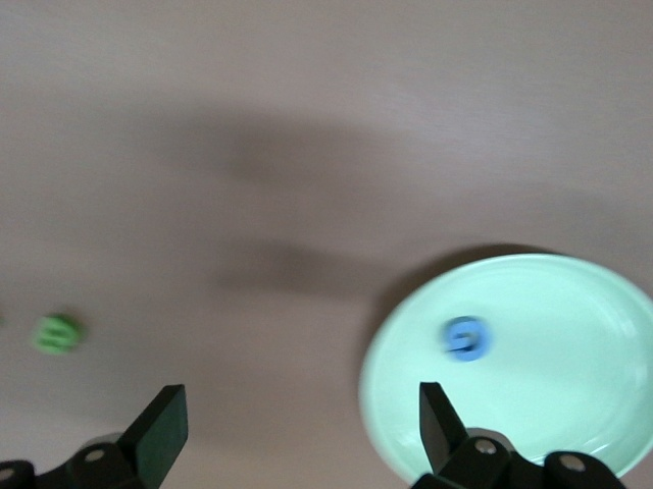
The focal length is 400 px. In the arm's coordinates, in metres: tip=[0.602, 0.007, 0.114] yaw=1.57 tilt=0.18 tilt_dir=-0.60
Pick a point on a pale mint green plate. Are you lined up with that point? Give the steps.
Pale mint green plate: at (561, 381)
Spot straight below the gripper: (328, 288)
Error right in the picture ≈ 0.163 m
Error up in the picture ≈ -0.065 m
Picture right, in the arm's axes = (cos(yaw), sin(yaw)) = (cos(1.57), sin(1.57)) = (0.001, 1.000)
Picture up, in the arm's axes = (-sin(yaw), cos(yaw)) = (-1.000, 0.001)
Move = error right · picture right + error up · picture up = 0.163 · (0.001, 1.000) + (-0.065) · (-1.000, 0.001) = (0.065, 0.163) m
Goal = tip + move = (0.602, 0.007) + (0.065, 0.163) = (0.667, 0.170) m
Distance to move = √(0.065² + 0.163²) = 0.175 m
Lined up (within 0.02 m)? 0.175 ≥ 0.02, so no
